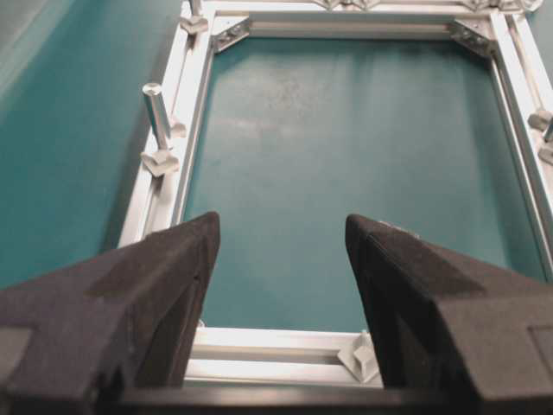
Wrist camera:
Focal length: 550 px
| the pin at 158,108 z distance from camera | 36.6 cm |
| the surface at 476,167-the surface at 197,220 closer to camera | The surface at 197,220 |
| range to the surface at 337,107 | 46.4 cm |
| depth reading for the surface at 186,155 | 39.8 cm |
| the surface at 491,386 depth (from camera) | 8.5 cm |
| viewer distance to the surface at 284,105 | 46.7 cm |
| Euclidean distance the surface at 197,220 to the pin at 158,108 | 23.3 cm |
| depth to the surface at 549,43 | 50.2 cm |
